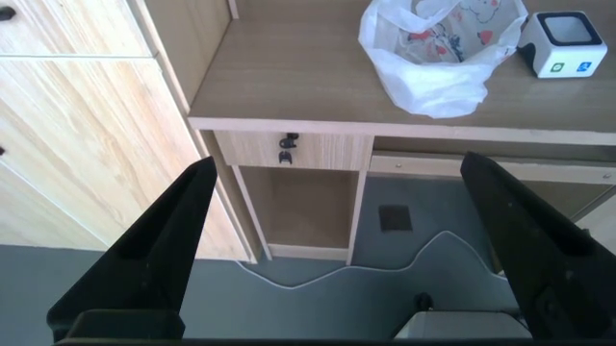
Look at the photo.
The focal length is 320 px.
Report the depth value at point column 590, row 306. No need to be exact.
3 inches.

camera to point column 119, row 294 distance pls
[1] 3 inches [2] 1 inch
[1] 3 inches

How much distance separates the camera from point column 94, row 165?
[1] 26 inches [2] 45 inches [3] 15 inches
[1] 26 inches

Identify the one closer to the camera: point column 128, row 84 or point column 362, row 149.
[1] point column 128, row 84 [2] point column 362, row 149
[1] point column 128, row 84

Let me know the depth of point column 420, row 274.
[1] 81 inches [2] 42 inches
[2] 42 inches

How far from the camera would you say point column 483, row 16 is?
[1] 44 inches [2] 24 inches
[2] 24 inches

